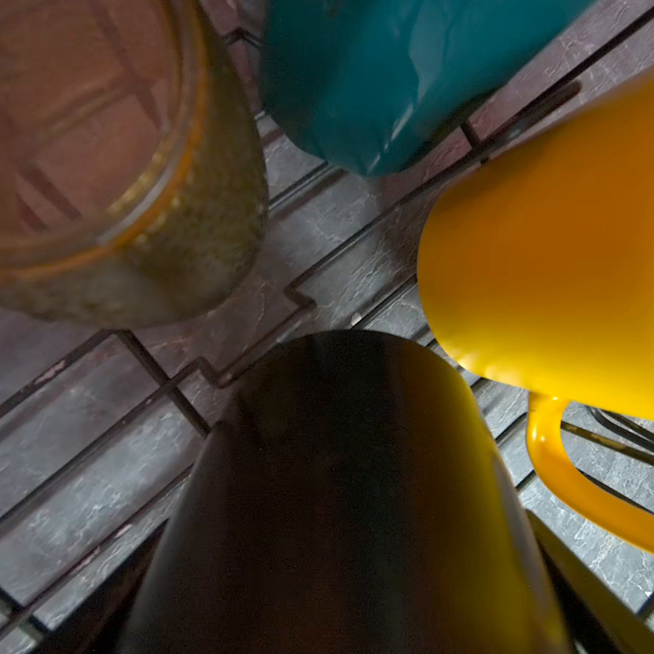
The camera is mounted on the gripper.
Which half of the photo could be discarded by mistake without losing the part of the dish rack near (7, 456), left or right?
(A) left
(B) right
(B) right

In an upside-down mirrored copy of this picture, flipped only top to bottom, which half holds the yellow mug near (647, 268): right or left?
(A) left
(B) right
(B) right

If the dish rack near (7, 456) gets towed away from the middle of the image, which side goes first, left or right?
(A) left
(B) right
(A) left

